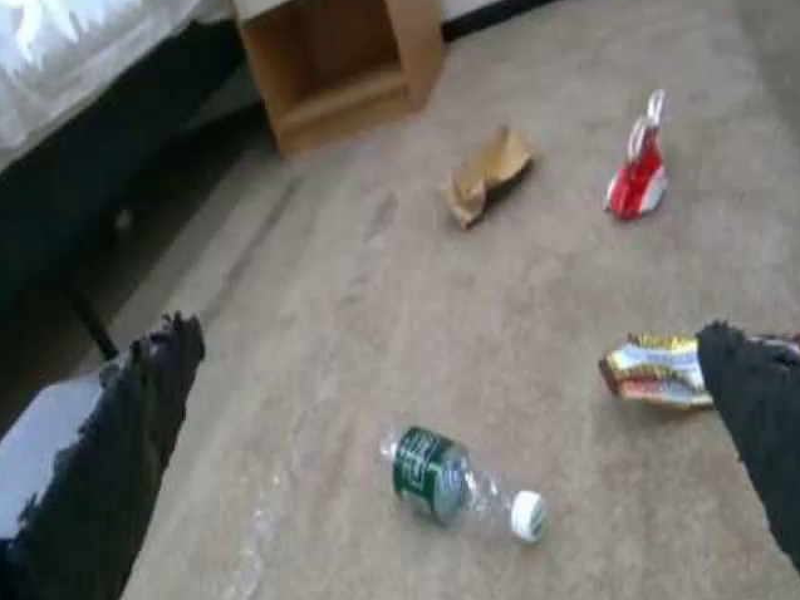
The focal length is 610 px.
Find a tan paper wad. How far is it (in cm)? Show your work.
Pixel: (486, 175)
Edge pixels: (450, 212), (523, 138)
Apparent span = sqrt((523 - 450)^2 + (212 - 138)^2) = 104 px
Actual span: about 17.1 cm
Distance = focal length * actual span / apparent span = 610 * 17.1 / 104 = 100.3 cm
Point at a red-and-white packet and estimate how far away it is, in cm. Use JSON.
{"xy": [639, 171], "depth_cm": 85.5}
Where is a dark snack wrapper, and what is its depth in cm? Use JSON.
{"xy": [659, 369], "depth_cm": 58.5}
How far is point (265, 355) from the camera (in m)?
0.972
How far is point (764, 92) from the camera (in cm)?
93.0
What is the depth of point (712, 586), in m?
0.467
